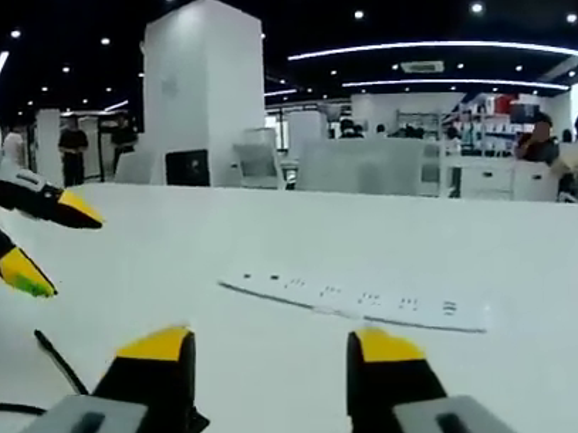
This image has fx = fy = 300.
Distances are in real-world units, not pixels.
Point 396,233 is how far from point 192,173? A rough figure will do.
8 ft.
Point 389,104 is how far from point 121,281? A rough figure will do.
18 ft.
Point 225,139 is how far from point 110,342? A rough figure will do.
10 ft.
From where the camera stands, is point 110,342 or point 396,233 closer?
Point 110,342.
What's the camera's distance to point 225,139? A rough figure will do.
10 ft.
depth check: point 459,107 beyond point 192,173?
Yes.
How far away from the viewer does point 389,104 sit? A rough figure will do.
16 ft.
